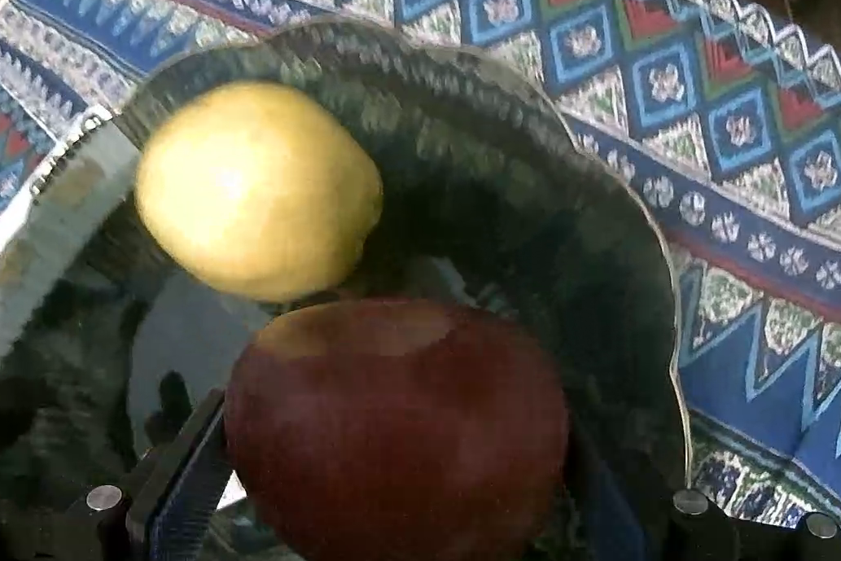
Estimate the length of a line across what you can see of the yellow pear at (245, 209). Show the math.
Actual size ≈ 6.9 cm
Edges: (185, 270), (336, 119)
Size in pixels = sqrt((336 - 185)^2 + (270 - 119)^2) = 214 px
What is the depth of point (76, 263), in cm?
19.9
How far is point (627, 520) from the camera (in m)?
0.07
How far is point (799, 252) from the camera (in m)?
0.13
